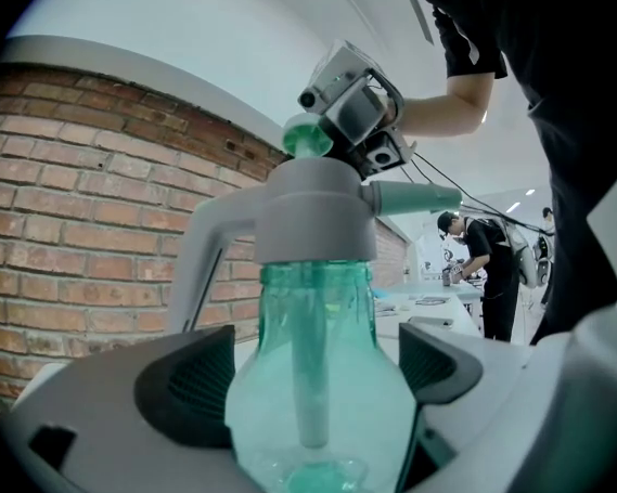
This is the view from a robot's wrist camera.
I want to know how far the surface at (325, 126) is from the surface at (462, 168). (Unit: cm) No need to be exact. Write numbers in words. three hundred sixty-three centimetres
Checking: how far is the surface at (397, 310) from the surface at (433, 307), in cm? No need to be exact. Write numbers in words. nineteen centimetres
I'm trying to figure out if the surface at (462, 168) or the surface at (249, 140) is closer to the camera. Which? the surface at (249, 140)
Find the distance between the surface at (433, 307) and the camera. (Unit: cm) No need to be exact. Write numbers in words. sixty-two centimetres
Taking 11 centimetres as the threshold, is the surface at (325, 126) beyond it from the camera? nope
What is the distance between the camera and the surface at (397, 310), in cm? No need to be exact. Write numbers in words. sixty-five centimetres
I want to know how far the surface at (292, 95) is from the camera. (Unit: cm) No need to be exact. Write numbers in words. fifty-three centimetres
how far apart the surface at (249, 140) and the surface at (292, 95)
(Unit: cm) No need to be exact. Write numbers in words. twenty-six centimetres
